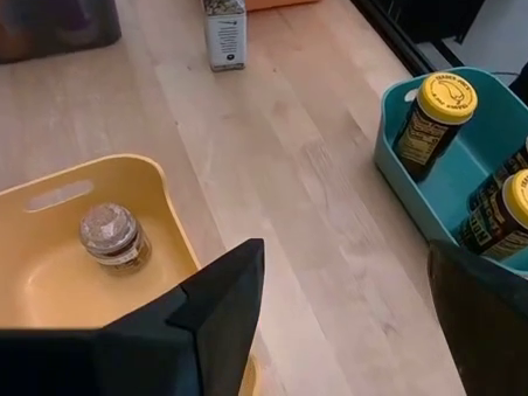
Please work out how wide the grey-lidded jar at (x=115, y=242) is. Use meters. About 0.037 meters.
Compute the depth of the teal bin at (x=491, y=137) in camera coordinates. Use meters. About 0.409 meters.
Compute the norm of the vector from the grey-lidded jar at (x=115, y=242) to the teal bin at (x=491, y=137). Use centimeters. About 37.4 centimeters.
